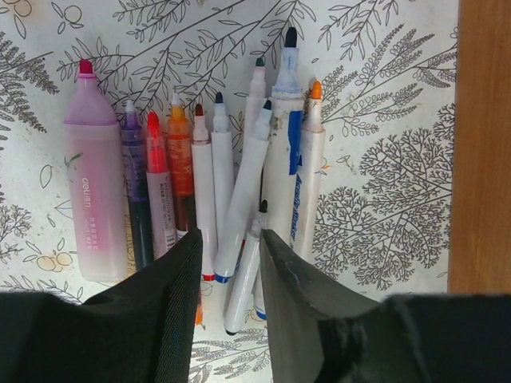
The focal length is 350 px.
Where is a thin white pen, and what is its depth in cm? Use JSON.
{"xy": [256, 145], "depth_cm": 14.4}
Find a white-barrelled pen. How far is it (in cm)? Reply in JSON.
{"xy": [240, 297], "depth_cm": 17.7}
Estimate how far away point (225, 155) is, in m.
0.152
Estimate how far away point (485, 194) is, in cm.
14.4
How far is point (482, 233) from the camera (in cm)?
15.1
